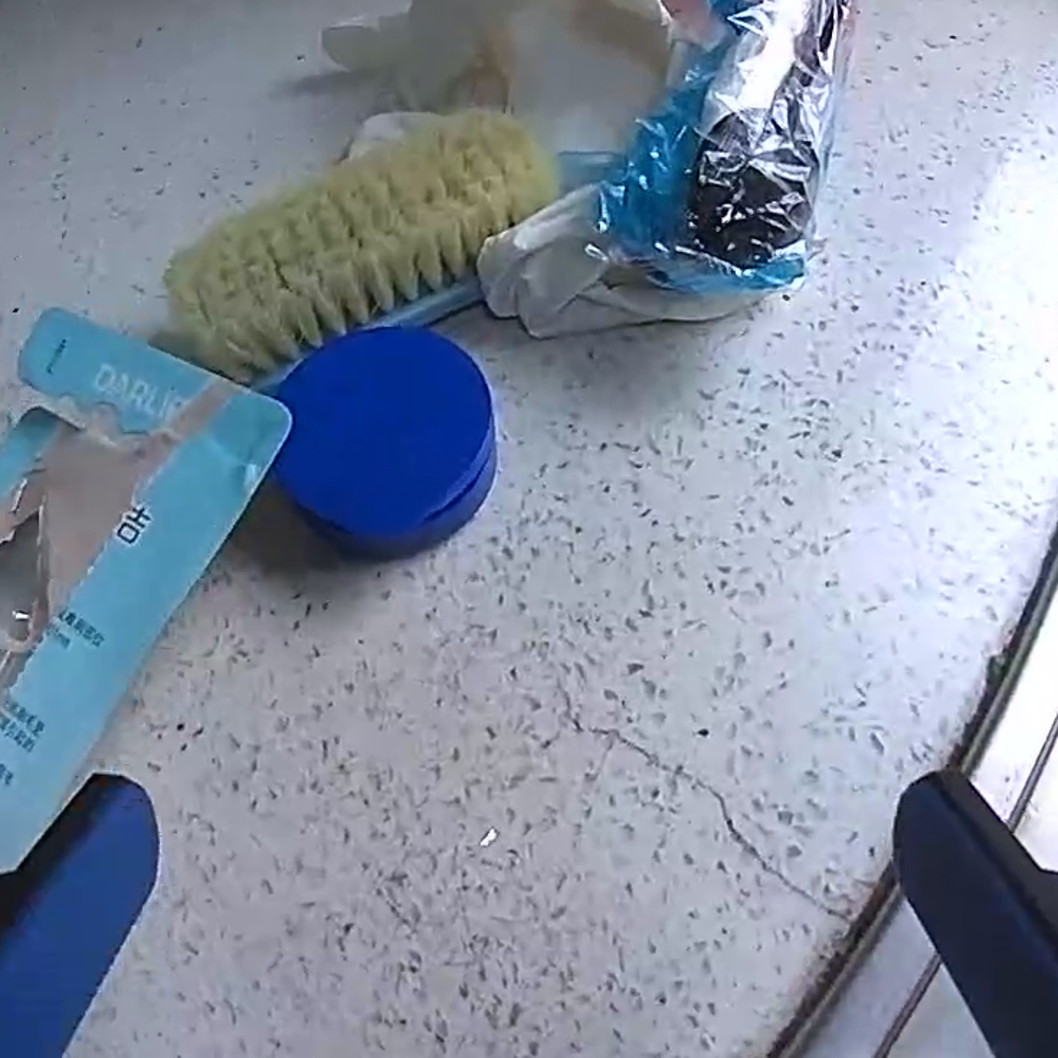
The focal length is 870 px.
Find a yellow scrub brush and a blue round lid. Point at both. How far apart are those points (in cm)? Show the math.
Yellow scrub brush: at (366, 236), depth: about 17.9 cm
Blue round lid: at (387, 445), depth: about 16.6 cm
Offset across the image: about 4.8 cm
Depth offset = 17.9 - 16.6 = 1.3 cm
Total distance = sqrt(offset across the image^2 + depth offset^2) = sqrt(4.8^2 + 1.3^2) = 5.0 cm
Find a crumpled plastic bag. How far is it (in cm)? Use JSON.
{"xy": [740, 121], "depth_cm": 16.7}
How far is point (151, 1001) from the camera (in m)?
0.148
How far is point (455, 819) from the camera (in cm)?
16.2
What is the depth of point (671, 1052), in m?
0.142
